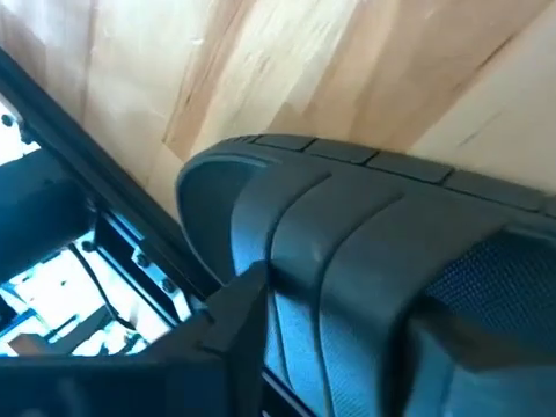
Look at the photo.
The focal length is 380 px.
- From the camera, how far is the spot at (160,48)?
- About 0.165 m.
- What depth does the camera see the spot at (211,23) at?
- About 0.146 m.
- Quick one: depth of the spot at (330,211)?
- About 0.105 m.
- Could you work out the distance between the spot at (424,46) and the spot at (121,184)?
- About 0.180 m.
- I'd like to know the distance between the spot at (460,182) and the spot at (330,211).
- About 0.043 m.
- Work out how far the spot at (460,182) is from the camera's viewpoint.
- About 0.114 m.
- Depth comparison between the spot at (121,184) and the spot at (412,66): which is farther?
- The spot at (121,184).
